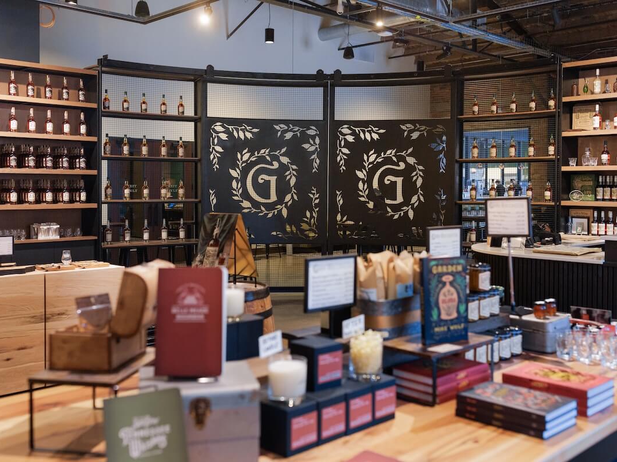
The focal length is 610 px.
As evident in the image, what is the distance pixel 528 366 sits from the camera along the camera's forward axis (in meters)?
2.21

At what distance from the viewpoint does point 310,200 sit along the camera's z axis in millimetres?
8180

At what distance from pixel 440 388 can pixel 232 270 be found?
1714 millimetres

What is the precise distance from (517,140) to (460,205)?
4.29m

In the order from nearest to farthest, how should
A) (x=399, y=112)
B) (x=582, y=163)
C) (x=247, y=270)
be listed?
(x=247, y=270) → (x=582, y=163) → (x=399, y=112)

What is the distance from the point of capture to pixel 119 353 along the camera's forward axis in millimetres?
1723

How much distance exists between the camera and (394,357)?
2119 mm

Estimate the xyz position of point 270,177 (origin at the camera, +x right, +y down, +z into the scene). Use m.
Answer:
(-0.51, -0.71, 8.12)

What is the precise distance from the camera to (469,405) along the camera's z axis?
74.7 inches

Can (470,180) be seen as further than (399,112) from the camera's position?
No

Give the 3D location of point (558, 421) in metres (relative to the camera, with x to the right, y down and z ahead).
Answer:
(0.74, 0.56, 1.78)

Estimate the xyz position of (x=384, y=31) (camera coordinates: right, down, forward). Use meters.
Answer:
(1.30, -3.42, 10.42)

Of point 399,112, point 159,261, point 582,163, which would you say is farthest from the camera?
point 399,112

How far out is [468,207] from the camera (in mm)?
8721

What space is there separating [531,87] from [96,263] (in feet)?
36.7

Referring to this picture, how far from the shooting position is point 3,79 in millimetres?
6613

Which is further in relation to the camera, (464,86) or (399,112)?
(399,112)

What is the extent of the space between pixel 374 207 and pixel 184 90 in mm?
3566

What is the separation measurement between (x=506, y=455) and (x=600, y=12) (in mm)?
10550

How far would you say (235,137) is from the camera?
799 cm

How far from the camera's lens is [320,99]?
855cm

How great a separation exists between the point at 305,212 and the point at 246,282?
447 centimetres
